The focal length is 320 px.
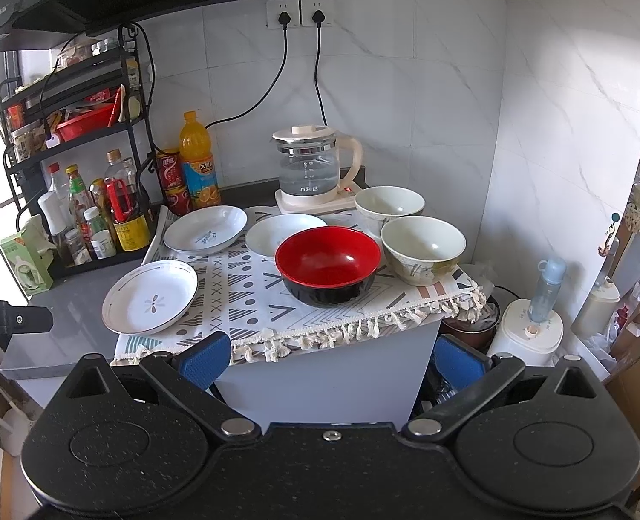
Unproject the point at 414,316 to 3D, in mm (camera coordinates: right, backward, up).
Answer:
(154, -498, -92)

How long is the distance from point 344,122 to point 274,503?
0.90 m

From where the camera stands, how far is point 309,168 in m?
0.70

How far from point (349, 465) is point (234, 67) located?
0.84m

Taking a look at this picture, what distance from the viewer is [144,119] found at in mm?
646

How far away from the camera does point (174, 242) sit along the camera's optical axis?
670 mm

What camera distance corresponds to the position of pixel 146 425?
52 mm

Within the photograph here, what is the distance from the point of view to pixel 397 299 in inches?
20.30

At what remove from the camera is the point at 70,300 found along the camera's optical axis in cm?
55.2

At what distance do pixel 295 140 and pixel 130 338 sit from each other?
51.6 centimetres

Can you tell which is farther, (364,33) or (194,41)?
(364,33)

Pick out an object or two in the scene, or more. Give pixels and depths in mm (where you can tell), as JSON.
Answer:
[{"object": "red-and-black bowl", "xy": [328, 265], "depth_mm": 551}, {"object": "humidifier", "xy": [532, 331], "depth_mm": 710}, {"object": "glass kettle", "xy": [312, 167]}]

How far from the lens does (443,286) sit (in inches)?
21.04

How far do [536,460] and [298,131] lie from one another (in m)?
0.74

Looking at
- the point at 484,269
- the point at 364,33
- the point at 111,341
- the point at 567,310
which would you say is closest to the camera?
the point at 111,341

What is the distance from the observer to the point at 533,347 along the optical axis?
0.68 metres

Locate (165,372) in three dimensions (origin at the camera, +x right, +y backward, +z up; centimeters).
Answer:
(-4.3, -7.7, -3.1)

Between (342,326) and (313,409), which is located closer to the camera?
(342,326)
